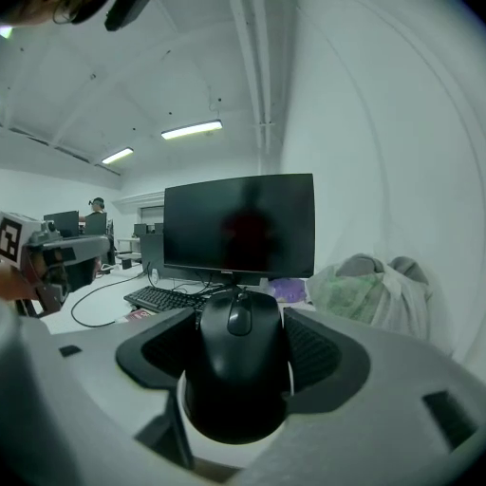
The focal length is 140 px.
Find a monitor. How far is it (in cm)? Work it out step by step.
Location: (238, 227)
Edges: (238, 177), (238, 272)
Apparent size = 272 − 177 = 95 px
True size ≈ 35.9 cm
Distance from the camera = focal length × true size ÷ apparent size = 140 × 35.9 ÷ 95 = 52.9 cm
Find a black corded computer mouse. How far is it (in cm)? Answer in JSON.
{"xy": [238, 365], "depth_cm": 6.2}
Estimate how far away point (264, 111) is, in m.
1.90
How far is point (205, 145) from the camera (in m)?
3.38
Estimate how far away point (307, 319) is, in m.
0.07
